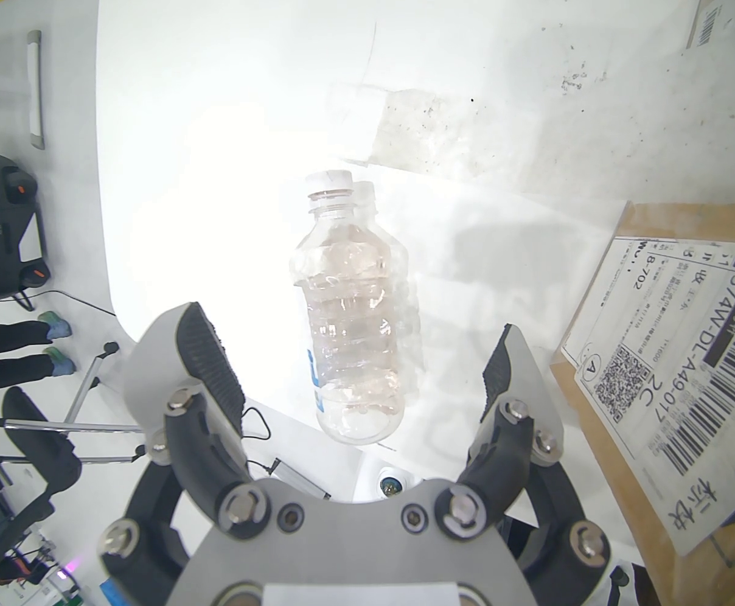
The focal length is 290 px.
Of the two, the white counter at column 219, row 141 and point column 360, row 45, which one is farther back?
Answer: The white counter at column 219, row 141
